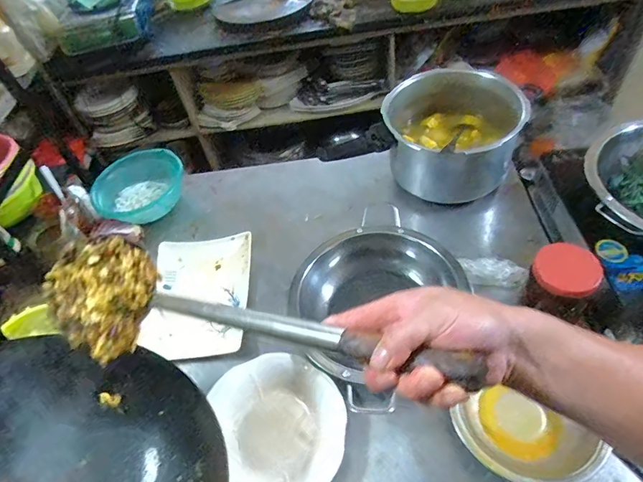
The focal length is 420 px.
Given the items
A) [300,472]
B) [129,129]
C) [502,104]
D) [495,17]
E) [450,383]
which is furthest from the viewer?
[129,129]

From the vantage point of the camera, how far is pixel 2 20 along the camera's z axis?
1378mm

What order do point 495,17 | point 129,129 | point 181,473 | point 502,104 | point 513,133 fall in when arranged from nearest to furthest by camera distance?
1. point 181,473
2. point 513,133
3. point 502,104
4. point 495,17
5. point 129,129

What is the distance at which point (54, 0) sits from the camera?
1.57 metres

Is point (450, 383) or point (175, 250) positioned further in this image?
point (175, 250)

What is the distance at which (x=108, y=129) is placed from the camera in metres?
1.70

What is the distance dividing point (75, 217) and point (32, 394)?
0.42 m

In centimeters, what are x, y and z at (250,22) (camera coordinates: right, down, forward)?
(-25.8, -78.8, 153.2)

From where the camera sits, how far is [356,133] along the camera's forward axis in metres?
1.86

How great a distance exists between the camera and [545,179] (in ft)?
2.57

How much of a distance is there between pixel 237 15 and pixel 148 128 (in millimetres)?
564

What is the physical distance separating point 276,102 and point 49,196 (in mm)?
1078

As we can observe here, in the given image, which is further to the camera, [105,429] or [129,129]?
[129,129]

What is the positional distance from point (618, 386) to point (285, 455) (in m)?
0.44

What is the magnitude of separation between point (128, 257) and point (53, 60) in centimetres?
139.6

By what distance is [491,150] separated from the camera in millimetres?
768

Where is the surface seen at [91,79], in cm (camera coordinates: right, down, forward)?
(-85.5, -60.1, 157.8)

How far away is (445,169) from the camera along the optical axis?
810mm

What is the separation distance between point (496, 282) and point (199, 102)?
4.682 feet

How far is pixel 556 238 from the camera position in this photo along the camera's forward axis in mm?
761

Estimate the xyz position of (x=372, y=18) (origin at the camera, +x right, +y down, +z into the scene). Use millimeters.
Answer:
(174, -767, 1462)

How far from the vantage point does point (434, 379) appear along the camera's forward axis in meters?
0.27

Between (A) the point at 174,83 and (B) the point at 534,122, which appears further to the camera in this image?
(B) the point at 534,122
